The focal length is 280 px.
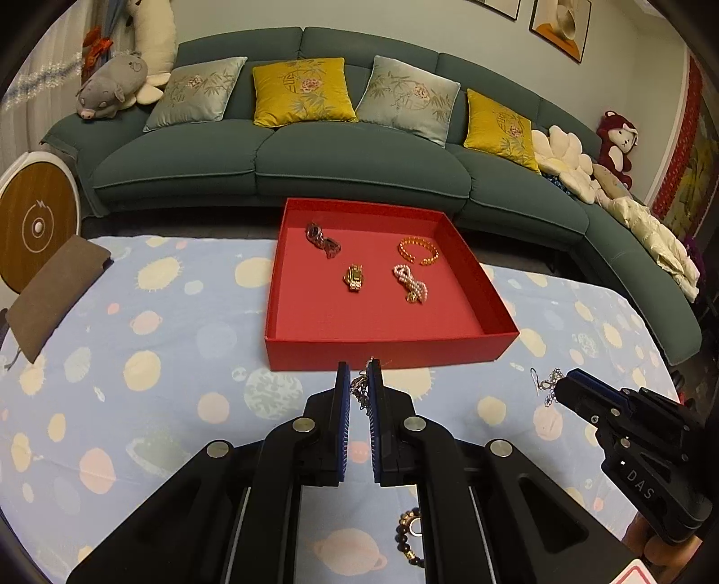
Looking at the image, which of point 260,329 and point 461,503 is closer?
point 461,503

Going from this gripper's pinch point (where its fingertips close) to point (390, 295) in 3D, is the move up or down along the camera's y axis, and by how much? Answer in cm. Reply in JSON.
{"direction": "up", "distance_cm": 4.2}

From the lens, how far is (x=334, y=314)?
0.953 ft

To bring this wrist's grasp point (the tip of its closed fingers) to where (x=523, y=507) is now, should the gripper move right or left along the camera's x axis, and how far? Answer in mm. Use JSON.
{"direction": "right", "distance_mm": 35}

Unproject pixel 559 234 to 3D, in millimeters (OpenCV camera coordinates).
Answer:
(837, -285, 932)

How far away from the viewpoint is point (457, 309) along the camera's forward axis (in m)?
0.327

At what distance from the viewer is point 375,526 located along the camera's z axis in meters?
0.155

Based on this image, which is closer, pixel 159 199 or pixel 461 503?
pixel 461 503

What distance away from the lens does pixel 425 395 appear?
0.241 m

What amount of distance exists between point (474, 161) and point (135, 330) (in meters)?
1.121

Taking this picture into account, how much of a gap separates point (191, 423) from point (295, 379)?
0.102m

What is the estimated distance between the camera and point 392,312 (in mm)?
307

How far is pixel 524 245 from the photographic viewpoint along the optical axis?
133.4cm

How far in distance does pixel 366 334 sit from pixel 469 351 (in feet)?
0.338

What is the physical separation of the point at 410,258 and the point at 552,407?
267 mm

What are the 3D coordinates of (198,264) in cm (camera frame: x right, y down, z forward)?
(-20.4, -4.7, 30.5)

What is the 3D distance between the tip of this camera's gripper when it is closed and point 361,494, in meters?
0.118

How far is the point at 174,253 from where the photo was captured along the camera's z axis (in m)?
0.312

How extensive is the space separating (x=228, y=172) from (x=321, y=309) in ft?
2.213

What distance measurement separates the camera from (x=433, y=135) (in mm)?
1006

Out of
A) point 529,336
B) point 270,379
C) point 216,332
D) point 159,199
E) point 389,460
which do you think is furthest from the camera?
point 159,199

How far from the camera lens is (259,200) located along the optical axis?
0.825 m

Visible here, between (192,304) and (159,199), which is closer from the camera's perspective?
(192,304)

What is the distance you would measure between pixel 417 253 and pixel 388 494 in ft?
1.034

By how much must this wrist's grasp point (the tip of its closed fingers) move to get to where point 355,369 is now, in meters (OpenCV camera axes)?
(-0.005, 0.025, 0.113)

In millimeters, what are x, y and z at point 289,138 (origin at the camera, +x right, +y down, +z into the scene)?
(-231, -528, 767)

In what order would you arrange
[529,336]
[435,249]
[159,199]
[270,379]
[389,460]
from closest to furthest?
[389,460], [270,379], [529,336], [435,249], [159,199]
